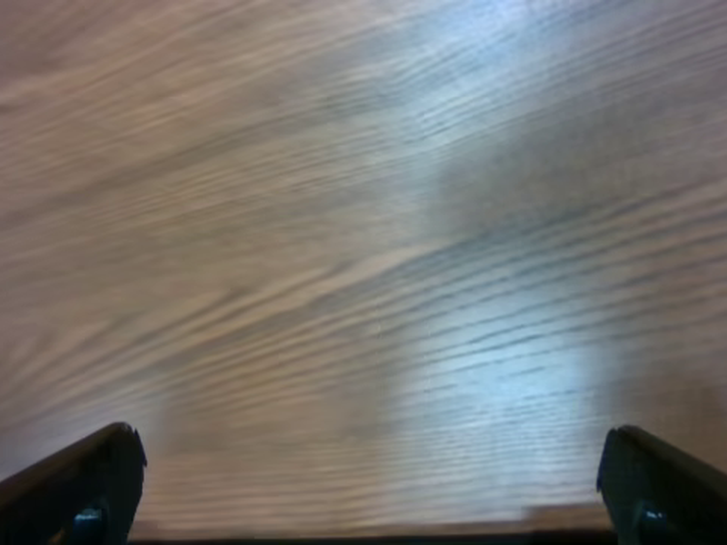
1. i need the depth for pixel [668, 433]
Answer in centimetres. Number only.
26.6
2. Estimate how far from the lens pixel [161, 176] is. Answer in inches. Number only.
11.8
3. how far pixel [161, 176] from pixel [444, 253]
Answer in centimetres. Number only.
17.7
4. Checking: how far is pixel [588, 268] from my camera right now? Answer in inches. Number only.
9.8
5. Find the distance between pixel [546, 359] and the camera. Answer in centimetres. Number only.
27.1
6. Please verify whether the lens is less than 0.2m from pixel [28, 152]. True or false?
False
